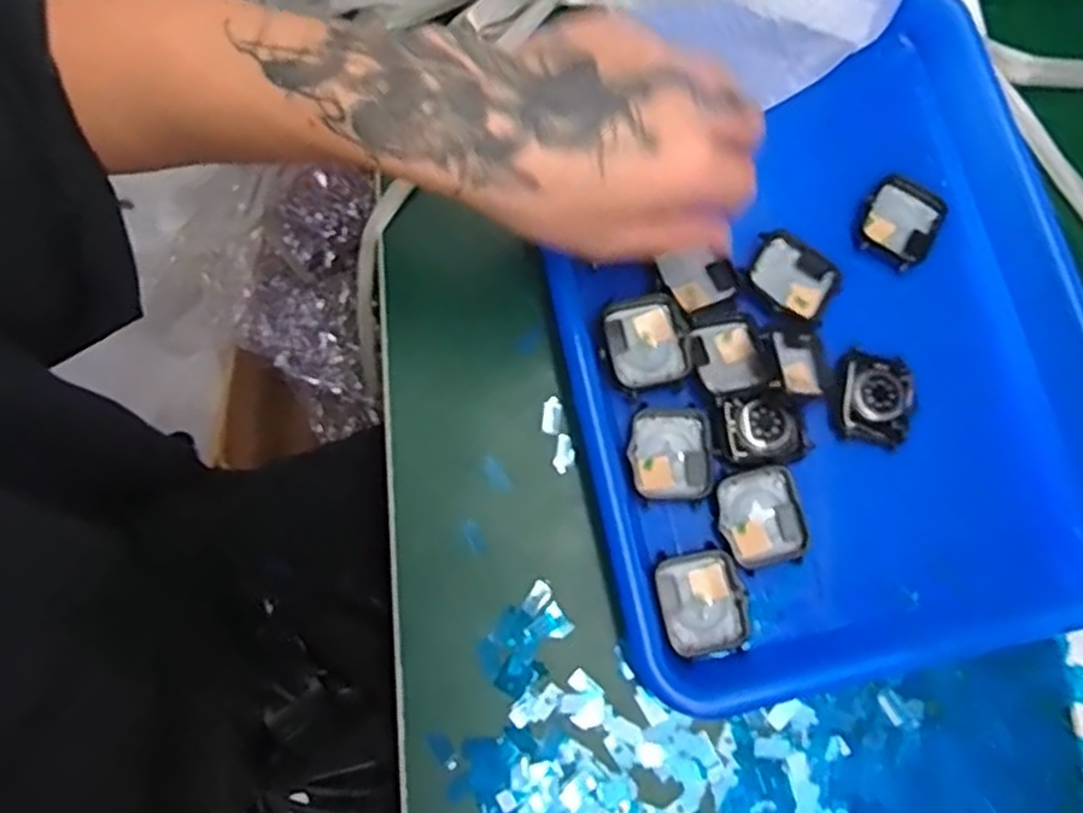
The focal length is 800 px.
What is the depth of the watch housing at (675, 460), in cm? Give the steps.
Opposite edges: (669, 409), (669, 500)
Physical size: about 4.3 cm
Apparent size = 500 - 409 = 91 px
Depth = focal length * physical size / apparent size = 800 * 4.3 / 91 = 37.8 cm
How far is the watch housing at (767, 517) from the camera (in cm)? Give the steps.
Opposite edges: (747, 471), (770, 565)
Physical size: about 4.4 cm
Apparent size = sqrt((770 - 747)^2 + (565 - 471)^2) = 97 px
Depth = focal length * physical size / apparent size = 800 * 4.4 / 97 = 36.3 cm
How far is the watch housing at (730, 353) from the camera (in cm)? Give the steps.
Opposite edges: (720, 321), (738, 393)
Physical size: about 3.5 cm
Apparent size = sqrt((738 - 720)^2 + (393 - 321)^2) = 74 px
Depth = focal length * physical size / apparent size = 800 * 3.5 / 74 = 37.8 cm
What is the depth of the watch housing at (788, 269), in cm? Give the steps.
Opposite edges: (755, 253), (829, 300)
Physical size: about 4.4 cm
Apparent size = sqrt((829 - 755)^2 + (300 - 253)^2) = 88 px
Depth = focal length * physical size / apparent size = 800 * 4.4 / 88 = 40.0 cm
